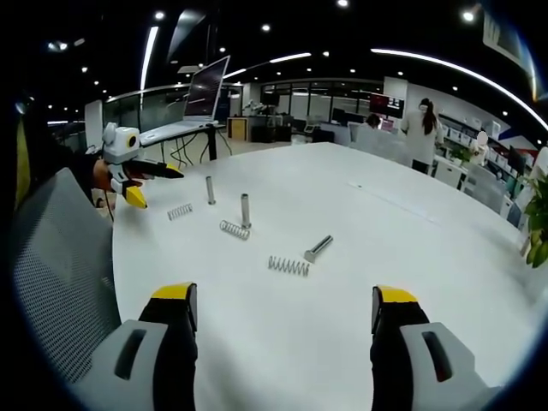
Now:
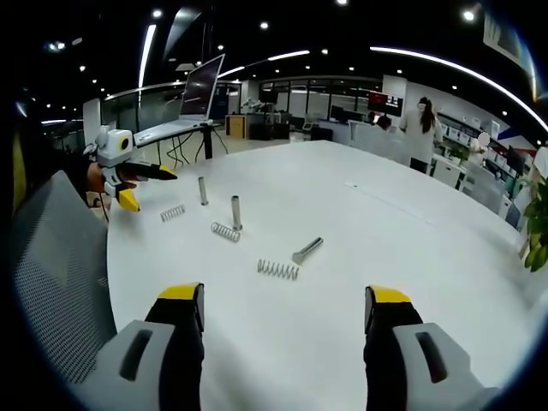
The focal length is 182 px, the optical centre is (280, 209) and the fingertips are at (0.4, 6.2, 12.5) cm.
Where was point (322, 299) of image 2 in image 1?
[332, 296]
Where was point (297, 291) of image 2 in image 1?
[306, 289]
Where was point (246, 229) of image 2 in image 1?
[254, 228]
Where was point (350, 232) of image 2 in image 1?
[356, 231]
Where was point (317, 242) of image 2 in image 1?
[327, 240]
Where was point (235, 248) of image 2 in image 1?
[244, 246]
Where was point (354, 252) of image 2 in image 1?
[360, 250]
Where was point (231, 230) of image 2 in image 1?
[240, 228]
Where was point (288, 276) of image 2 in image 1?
[298, 271]
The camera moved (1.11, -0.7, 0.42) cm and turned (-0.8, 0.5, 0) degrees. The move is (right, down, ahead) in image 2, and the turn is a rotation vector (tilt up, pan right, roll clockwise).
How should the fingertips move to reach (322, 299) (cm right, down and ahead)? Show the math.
In image 1: (332, 296)
Lens distortion: too large to triangulate
Depth by eye ~ 19.2 cm
Right of the camera ~ 4.9 cm
Down from the camera ~ 10.6 cm
From the fingertips = (right, down, depth) - fingertips = (4.9, 10.6, 19.2) - (0.4, 6.2, 12.5) = (4.5, 4.4, 6.7) cm
Would the fingertips close on that exact spot? no
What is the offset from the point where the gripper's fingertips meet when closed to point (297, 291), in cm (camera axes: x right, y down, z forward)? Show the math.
In image 1: (306, 289)
Lens distortion: small
Without the rotation = (306, 289) rotated by (0.8, -0.5, 0) degrees = (304, 286)
Disparity in x = 304 - 297 = 7 px, too small to triangulate
Depth by eye ~ 20.2 cm
Right of the camera ~ 2.0 cm
Down from the camera ~ 9.9 cm
From the fingertips = (right, down, depth) - fingertips = (2.0, 9.9, 20.2) - (0.4, 6.2, 12.5) = (1.6, 3.7, 7.7) cm
Would the fingertips close on that exact spot? no
